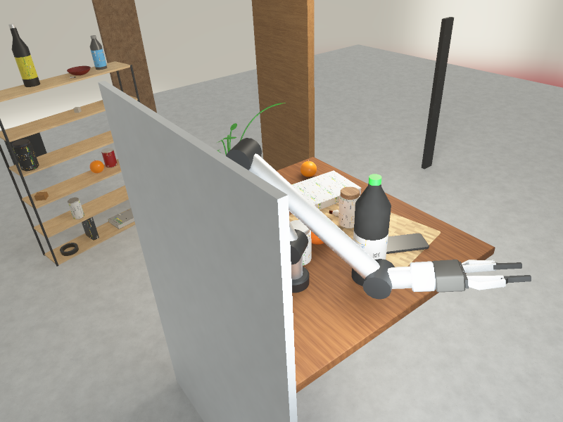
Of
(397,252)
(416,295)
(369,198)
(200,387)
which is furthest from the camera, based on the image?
(200,387)

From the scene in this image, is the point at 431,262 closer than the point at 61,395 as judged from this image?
Yes

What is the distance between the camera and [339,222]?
144.3cm

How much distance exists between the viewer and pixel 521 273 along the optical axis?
2447 millimetres

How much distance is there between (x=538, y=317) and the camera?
2.179 metres

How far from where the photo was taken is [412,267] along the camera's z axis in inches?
39.29

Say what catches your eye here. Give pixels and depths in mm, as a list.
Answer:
- bottle (371, 222): 1093 mm
- jar (348, 206): 1386 mm
- phone (406, 243): 1342 mm

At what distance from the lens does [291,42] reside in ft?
8.311

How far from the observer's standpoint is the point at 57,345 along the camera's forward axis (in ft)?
7.090

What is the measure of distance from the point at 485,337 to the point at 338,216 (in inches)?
45.52

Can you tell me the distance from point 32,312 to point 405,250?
201.2cm

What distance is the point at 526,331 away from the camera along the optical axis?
2.109m

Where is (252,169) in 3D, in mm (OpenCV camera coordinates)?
(-68, -97, 1044)

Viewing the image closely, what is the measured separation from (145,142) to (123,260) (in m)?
1.769

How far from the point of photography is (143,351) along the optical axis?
6.920 ft

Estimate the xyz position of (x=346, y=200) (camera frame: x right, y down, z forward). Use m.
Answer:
(0.200, -0.031, 1.379)

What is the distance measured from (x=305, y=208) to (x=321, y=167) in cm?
80.4

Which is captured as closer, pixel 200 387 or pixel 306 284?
pixel 306 284
